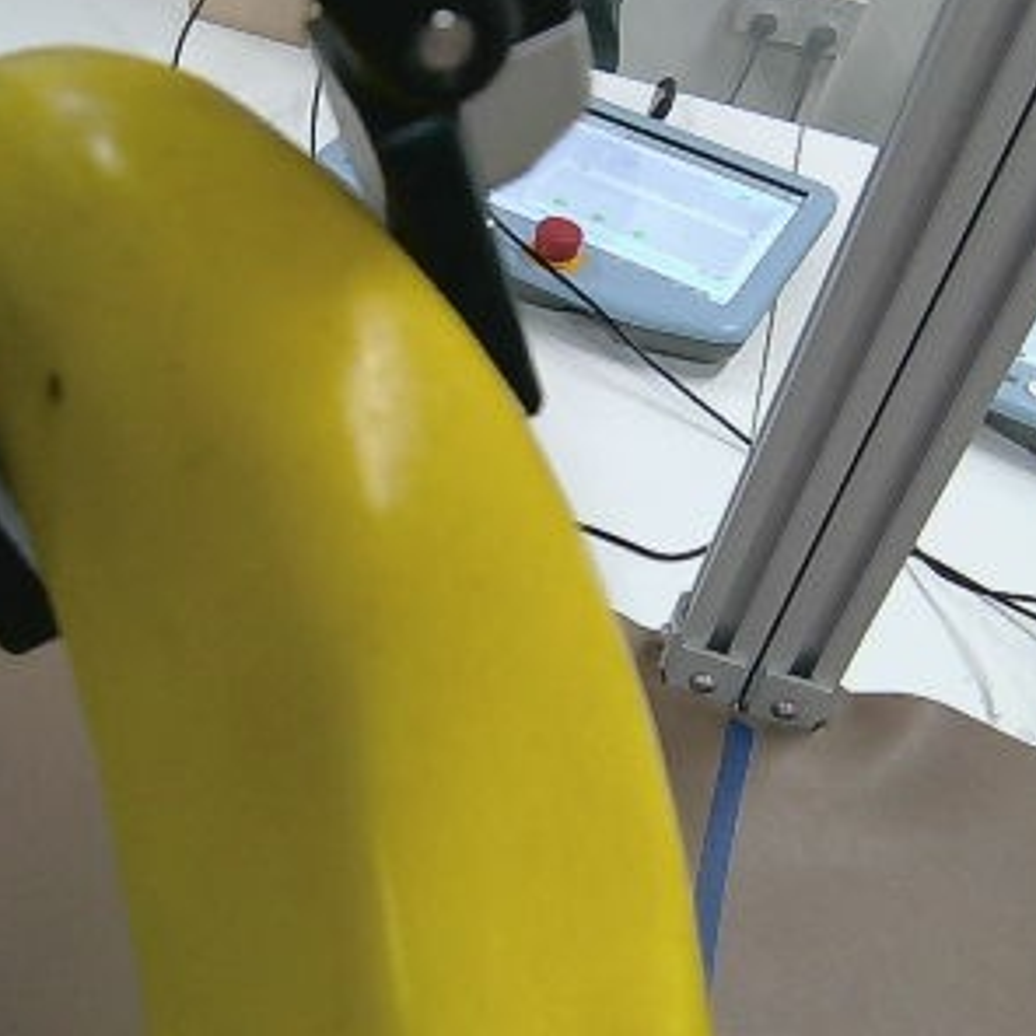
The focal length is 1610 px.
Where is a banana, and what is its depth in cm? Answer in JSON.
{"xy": [404, 876], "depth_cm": 11.0}
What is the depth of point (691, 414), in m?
0.94
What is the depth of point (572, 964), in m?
0.11
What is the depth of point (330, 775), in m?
0.11
